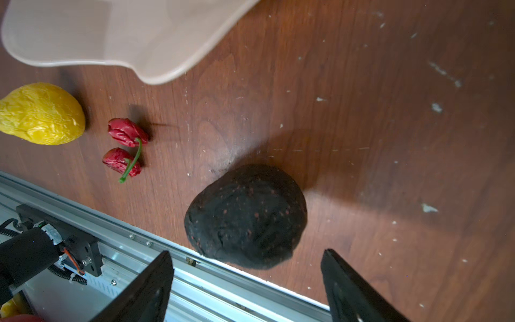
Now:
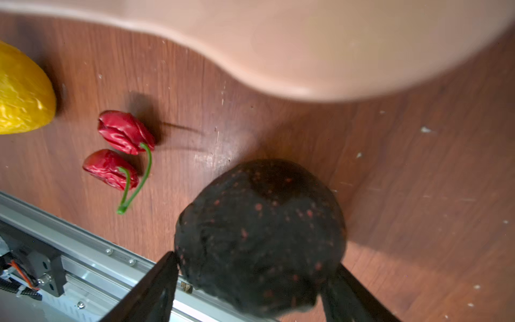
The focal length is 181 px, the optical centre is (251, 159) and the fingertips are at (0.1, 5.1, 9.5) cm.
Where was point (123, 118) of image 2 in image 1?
[123, 122]
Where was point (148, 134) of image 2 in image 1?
[142, 132]
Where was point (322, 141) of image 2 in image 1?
[255, 120]
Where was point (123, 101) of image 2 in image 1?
[126, 111]
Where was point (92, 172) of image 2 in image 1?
[108, 164]
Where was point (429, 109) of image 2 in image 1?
[317, 83]
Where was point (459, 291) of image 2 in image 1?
[382, 229]
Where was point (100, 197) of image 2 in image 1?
[118, 187]
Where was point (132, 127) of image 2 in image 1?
[129, 128]
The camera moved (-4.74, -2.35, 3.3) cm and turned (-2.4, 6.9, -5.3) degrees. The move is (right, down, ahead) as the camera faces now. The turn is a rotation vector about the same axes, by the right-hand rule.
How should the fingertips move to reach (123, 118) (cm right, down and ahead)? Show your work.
In image 1: (123, 122)
Lens distortion: small
With the camera's turn undone = (123, 122) rotated by (2.4, -6.9, 5.3) degrees = (90, 96)
Disparity in x = 90 − 123 = -33 px
Pixels from centre = 90 − 251 = -161 px
Depth = (focal length × move right − pixels from centre × move ahead) ÷ disparity = (181 × (-4.74) − (-161) × 3.3) ÷ (-33) = (-857.94 − (-531.3)) ÷ (-33) = -326.64 ÷ (-33) = 9.9 cm
Right of the camera = (x − centre x) × depth ÷ focal length = (123 − 251) × 9.9 ÷ 181 = -7.0 cm
Down from the camera = (y − centre y) × depth ÷ focal length = (118 − 159) × 9.9 ÷ 181 = -2.2 cm
From the fingertips = (right, down, depth) − fingertips = (-7.0, -2.2, 9.9) − (0.1, 5.1, 9.5) = (-7.1, -7.3, 0.4) cm
Between the fingers? no
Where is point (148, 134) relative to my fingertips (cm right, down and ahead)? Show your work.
In image 1: (142, 132)
Lens distortion: small
With the camera's turn undone = (142, 132) rotated by (2.4, -6.9, 5.3) degrees = (112, 110)
Disparity in x = 112 − 148 = -36 px
Pixels from centre = 112 − 251 = -139 px
Depth = (focal length × move right − pixels from centre × move ahead) ÷ disparity = (181 × (-4.74) − (-139) × 3.3) ÷ (-36) = (-857.94 − (-458.7)) ÷ (-36) = -399.24 ÷ (-36) = 11.1 cm
Right of the camera = (x − centre x) × depth ÷ focal length = (148 − 251) × 11.1 ÷ 181 = -6.3 cm
Down from the camera = (y − centre y) × depth ÷ focal length = (134 − 159) × 11.1 ÷ 181 = -1.5 cm
From the fingertips = (right, down, depth) − fingertips = (-6.3, -1.5, 11.1) − (0.1, 5.1, 9.5) = (-6.4, -6.6, 1.6) cm
Between the fingers? no
